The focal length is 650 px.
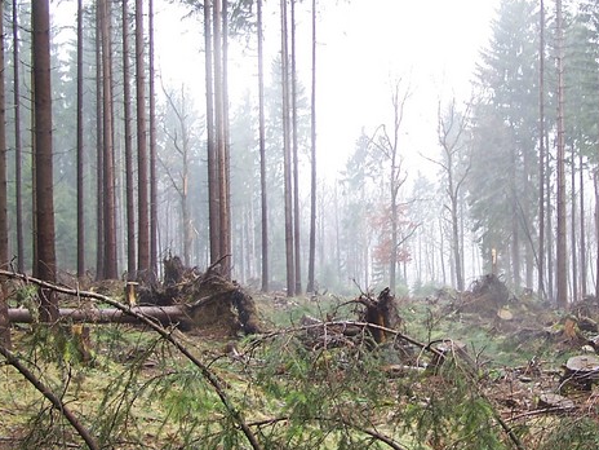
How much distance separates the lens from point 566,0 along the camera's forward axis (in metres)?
25.0

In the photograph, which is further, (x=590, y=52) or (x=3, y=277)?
(x=590, y=52)

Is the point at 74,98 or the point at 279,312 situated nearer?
the point at 279,312

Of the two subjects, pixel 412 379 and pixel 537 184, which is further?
pixel 537 184

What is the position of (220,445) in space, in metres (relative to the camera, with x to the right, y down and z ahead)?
(-0.43, 1.24, 3.70)

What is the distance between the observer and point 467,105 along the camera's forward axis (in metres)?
31.0

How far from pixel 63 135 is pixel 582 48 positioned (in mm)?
30558

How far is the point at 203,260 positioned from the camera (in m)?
61.4

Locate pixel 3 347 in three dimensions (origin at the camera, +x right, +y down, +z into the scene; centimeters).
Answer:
(-132, 56, 317)

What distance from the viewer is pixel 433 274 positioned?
65.6 metres

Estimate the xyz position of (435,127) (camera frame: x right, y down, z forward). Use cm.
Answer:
(696, -496, 3256)

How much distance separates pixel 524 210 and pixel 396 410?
3161 cm

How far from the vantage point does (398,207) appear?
36639 millimetres

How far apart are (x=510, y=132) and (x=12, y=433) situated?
102ft

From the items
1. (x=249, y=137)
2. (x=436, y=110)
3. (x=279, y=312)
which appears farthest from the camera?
(x=249, y=137)

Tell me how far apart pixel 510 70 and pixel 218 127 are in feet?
61.5

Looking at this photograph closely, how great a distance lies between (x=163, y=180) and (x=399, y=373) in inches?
1840

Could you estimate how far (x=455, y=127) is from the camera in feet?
136

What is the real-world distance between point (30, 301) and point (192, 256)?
55.5 m

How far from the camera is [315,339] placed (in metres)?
3.69

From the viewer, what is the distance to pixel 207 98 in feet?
72.2

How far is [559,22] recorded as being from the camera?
23.7 metres

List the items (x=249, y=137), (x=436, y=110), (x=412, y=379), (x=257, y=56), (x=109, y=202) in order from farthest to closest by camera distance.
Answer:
(x=249, y=137)
(x=436, y=110)
(x=257, y=56)
(x=109, y=202)
(x=412, y=379)
